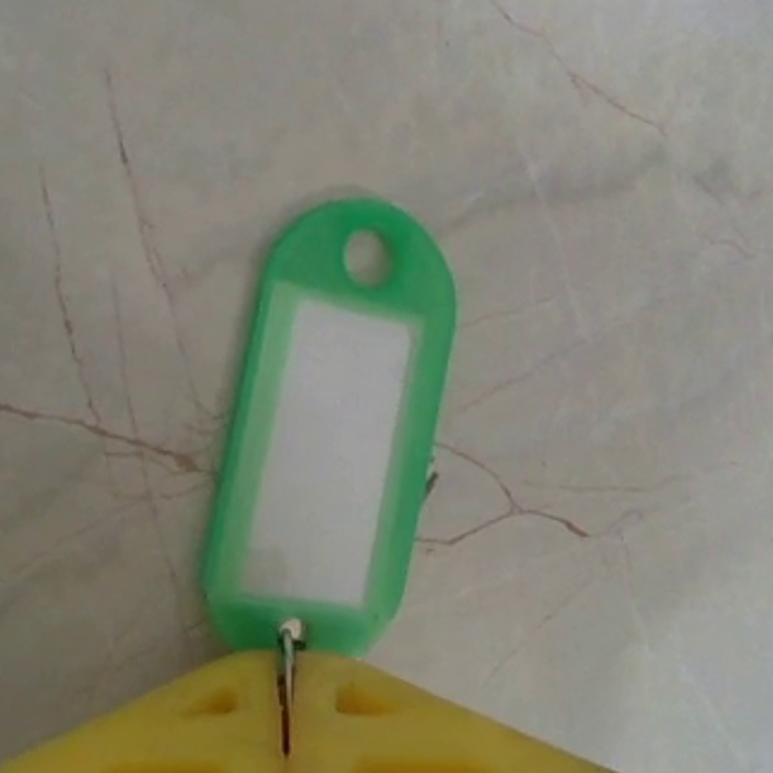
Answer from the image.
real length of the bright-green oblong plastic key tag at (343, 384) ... 4.4 centimeters
